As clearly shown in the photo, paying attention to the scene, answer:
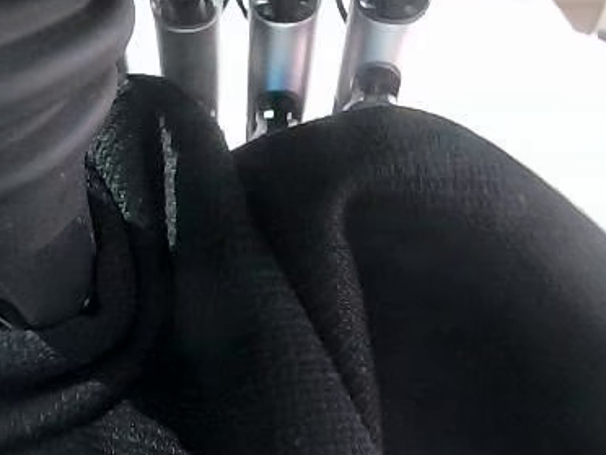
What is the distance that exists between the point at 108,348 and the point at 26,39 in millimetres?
42

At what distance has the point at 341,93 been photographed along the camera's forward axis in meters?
0.147

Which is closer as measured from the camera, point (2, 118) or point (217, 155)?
point (2, 118)

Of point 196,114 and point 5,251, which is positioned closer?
point 5,251

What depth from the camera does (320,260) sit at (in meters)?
0.075

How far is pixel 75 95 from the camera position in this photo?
6.0 cm

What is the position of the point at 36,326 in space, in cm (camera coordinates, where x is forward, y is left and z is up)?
(6.8, 3.8, -1.4)

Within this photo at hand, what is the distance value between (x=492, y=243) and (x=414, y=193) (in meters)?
0.013

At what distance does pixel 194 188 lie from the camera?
0.262ft

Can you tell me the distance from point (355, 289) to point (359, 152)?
23 mm

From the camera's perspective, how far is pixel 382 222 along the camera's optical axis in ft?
0.268

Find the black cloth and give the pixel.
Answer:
(458, 322)

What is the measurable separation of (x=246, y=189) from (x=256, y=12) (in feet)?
0.195

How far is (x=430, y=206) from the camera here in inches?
3.22

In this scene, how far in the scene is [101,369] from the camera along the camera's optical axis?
0.223 feet

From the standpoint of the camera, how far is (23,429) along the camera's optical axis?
0.063m

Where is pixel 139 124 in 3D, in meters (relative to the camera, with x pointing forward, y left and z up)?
(0.088, 0.029, 0.019)
